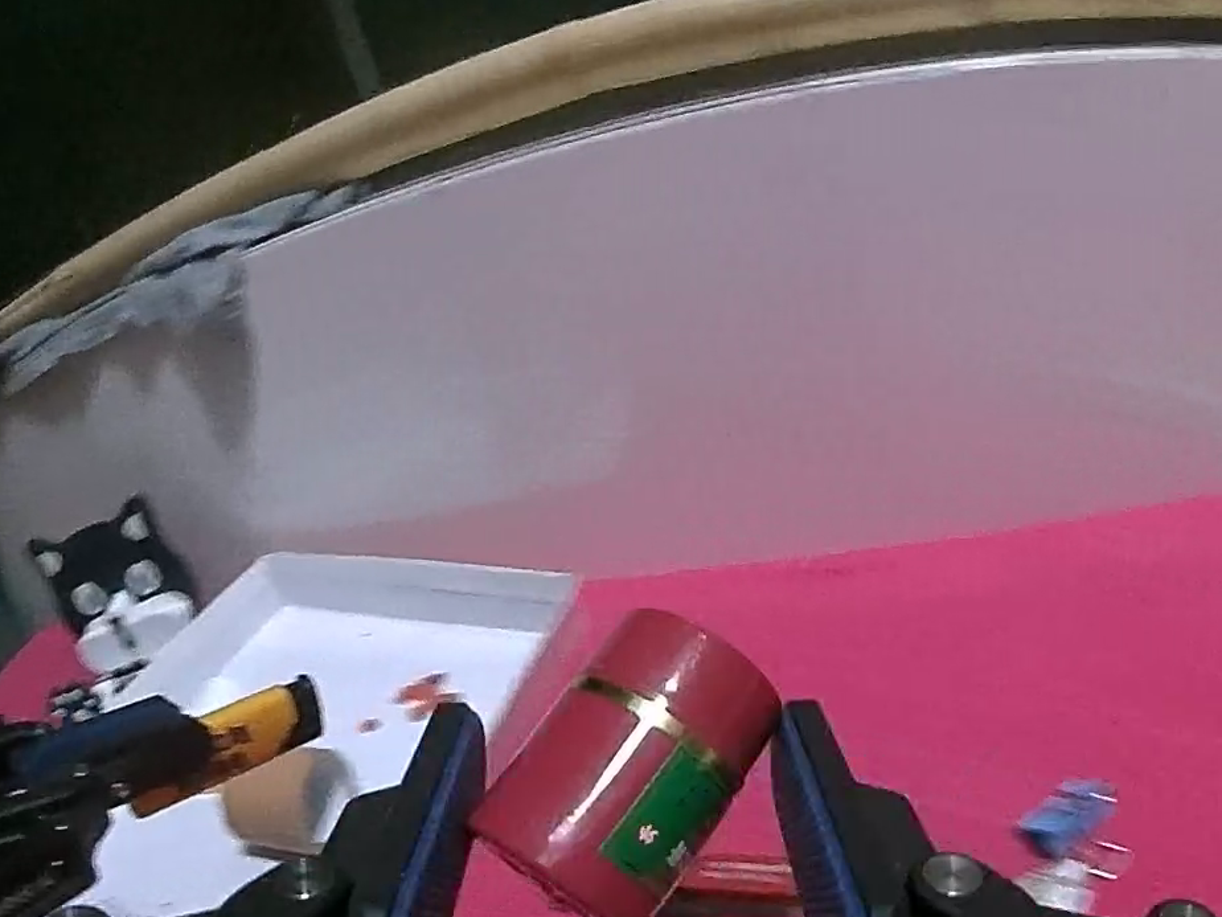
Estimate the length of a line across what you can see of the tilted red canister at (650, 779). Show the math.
Actual span: about 2.7 cm
Endpoints: (554, 703), (715, 830)
Apparent span = sqrt((715 - 554)^2 + (830 - 703)^2) = 205 px
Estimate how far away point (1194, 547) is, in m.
0.348
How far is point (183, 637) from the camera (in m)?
0.461
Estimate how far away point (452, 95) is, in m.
0.391
